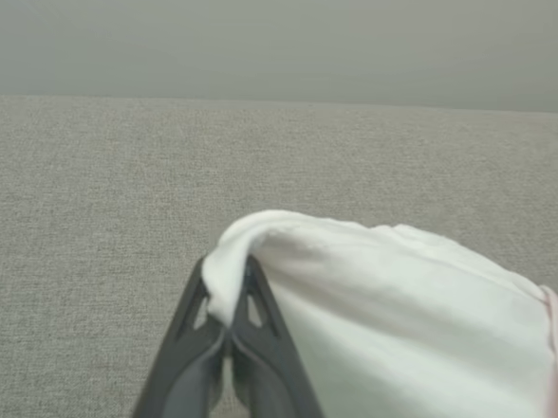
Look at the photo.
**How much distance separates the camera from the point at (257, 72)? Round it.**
64 cm

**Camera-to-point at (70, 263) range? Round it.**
23 cm

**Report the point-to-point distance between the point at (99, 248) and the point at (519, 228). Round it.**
26 cm

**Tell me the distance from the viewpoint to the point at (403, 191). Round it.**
33 cm

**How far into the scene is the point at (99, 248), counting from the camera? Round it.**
24 cm

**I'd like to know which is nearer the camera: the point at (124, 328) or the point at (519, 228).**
the point at (124, 328)

